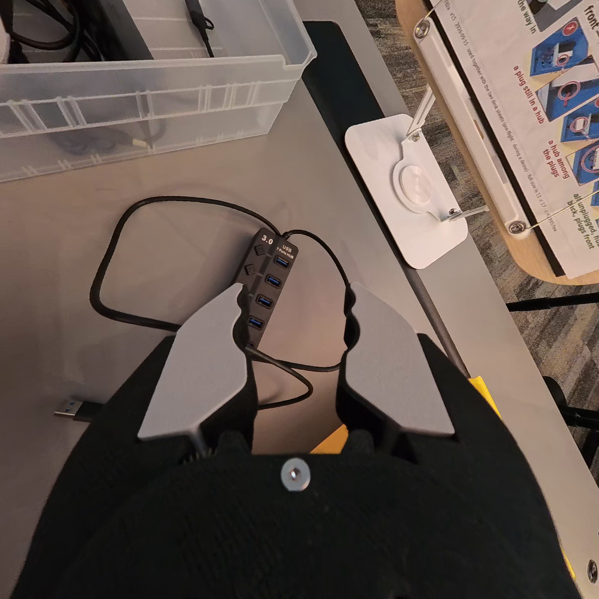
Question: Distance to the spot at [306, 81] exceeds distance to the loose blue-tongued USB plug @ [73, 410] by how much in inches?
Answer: Just about 6.0 inches.

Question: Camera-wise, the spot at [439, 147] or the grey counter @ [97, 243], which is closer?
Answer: The grey counter @ [97, 243], by the look of it.

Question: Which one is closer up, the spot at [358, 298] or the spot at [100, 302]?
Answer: The spot at [358, 298] is the nearer one.

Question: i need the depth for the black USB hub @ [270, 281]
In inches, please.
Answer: Somewhere near 9.7 inches.

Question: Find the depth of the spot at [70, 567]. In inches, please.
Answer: Roughly 1.6 inches.

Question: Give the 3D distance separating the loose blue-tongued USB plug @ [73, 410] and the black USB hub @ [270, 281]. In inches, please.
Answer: About 7.2 inches.

